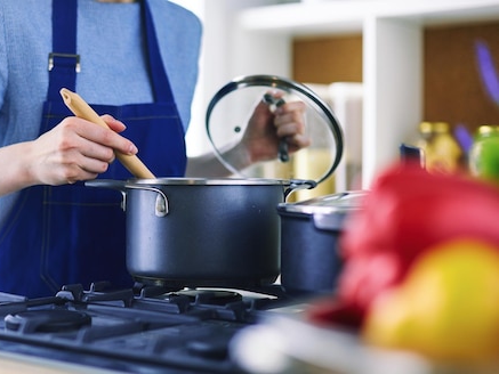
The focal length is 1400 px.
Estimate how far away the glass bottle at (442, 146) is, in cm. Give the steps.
Opposite edges: (440, 121), (440, 170)
Real span ≈ 11.7 cm
Apparent span = 170 − 121 = 49 px
Distance from the camera = focal length × real span ÷ apparent span = 1400 × 11.7 ÷ 49 = 334.3 cm
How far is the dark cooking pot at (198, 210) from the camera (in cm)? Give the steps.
Opposite edges: (128, 270), (338, 121)
Real span ≈ 31.5 cm
Apparent span = √((338 − 128)² + (270 − 121)²) = 257 px
Distance from the camera = focal length × real span ÷ apparent span = 1400 × 31.5 ÷ 257 = 171.6 cm
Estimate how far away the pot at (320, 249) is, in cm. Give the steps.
Opposite edges: (320, 196), (320, 293)
Real span ≈ 10.6 cm
Apparent span = 293 − 196 = 97 px
Distance from the camera = focal length × real span ÷ apparent span = 1400 × 10.6 ÷ 97 = 153.0 cm
